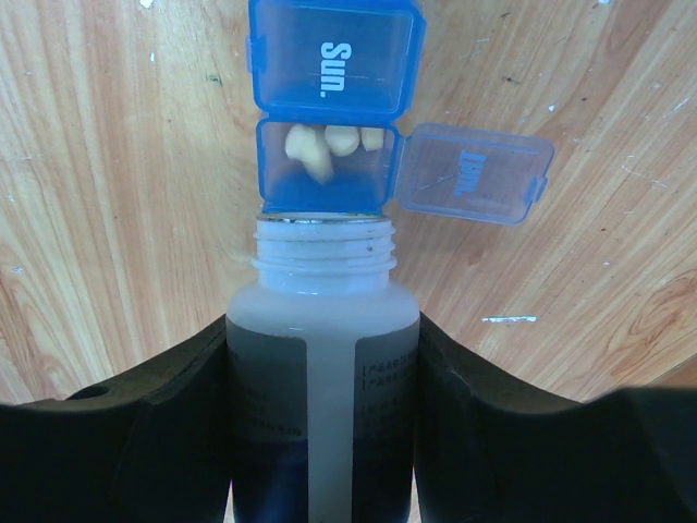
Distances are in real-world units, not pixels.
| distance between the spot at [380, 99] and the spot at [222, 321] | 7.5 cm |
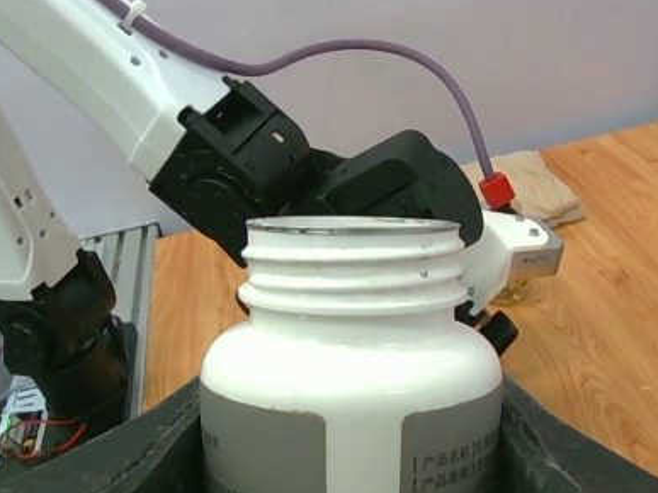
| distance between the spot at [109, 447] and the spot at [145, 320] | 62.8 cm |
